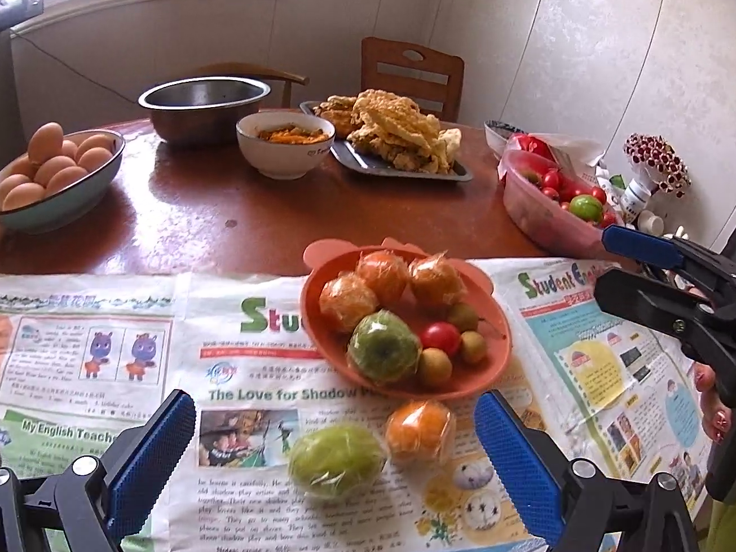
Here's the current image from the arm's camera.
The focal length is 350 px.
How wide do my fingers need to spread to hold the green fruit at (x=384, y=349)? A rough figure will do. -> About 0.04 m, judging by the image.
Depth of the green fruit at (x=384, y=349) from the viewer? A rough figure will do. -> Maybe 0.19 m.
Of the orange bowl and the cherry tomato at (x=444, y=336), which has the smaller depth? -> The cherry tomato.
